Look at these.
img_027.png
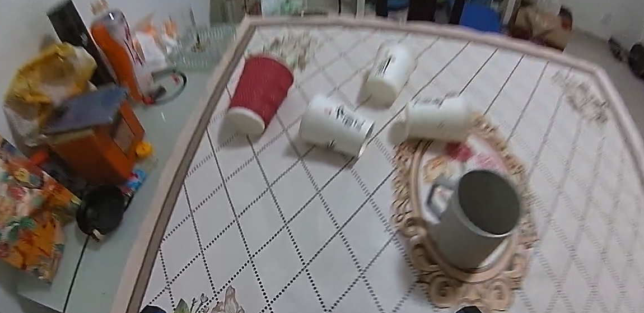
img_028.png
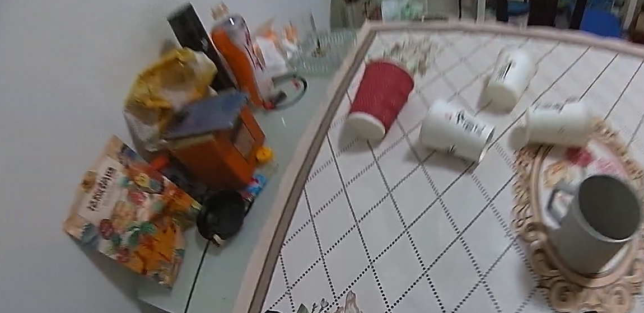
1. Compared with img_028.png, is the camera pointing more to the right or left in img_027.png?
right
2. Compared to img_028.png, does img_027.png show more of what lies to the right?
yes
